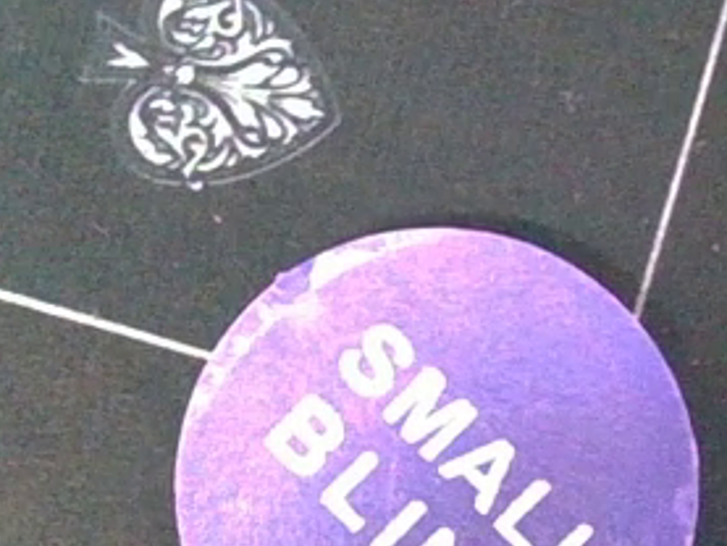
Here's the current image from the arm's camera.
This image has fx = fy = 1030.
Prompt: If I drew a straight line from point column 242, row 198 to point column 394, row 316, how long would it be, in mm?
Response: ~19mm.

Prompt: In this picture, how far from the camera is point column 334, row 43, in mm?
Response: ~96mm.

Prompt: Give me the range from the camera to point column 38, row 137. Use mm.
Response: ~98mm.

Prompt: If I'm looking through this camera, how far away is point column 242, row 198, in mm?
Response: ~96mm.

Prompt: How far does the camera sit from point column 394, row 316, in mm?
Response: ~88mm.

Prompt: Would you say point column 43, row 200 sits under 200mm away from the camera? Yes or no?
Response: Yes.

